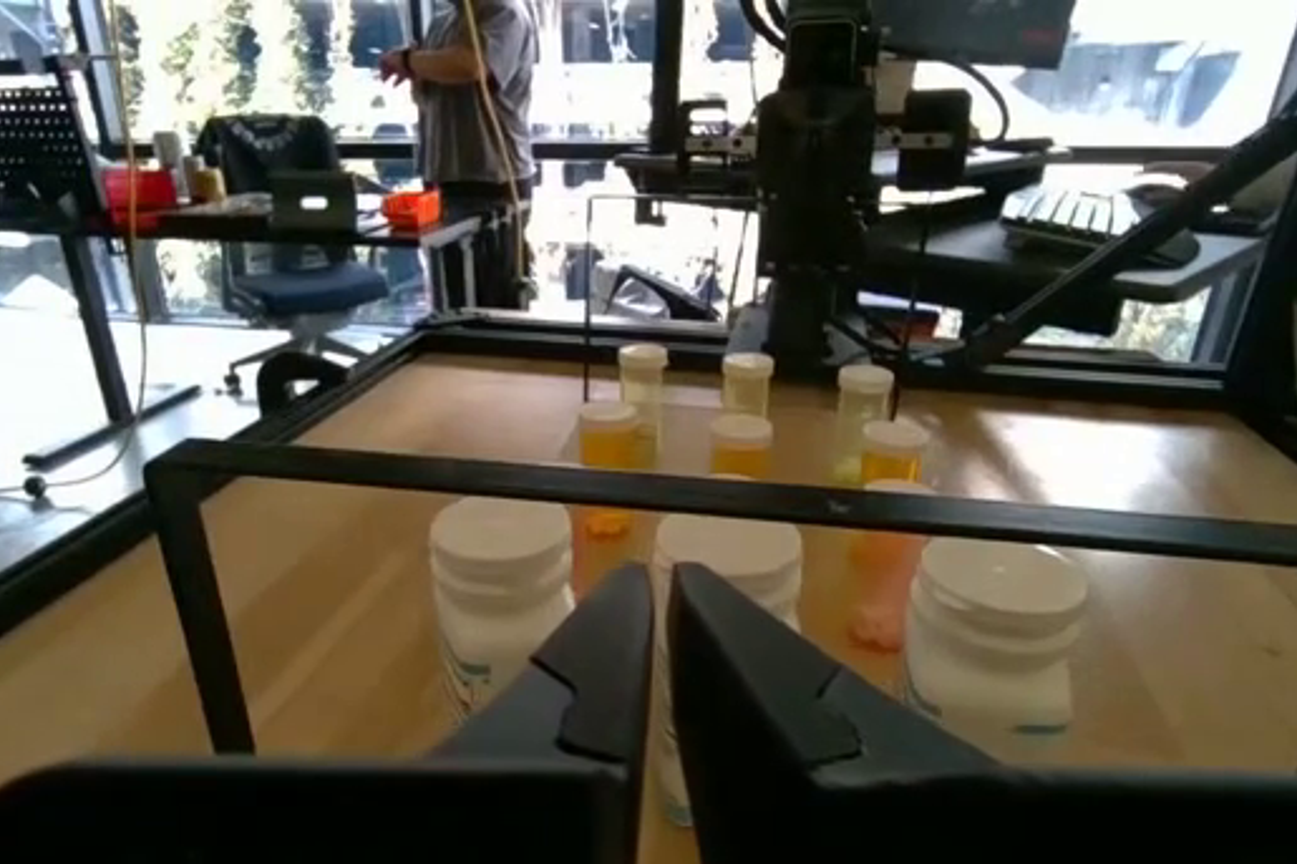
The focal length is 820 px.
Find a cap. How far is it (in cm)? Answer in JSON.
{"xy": [895, 439], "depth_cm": 35.9}
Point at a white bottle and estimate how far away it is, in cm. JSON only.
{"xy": [996, 593], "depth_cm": 21.3}
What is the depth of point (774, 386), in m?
0.701
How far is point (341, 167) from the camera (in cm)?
300.8
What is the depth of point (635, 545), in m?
0.386
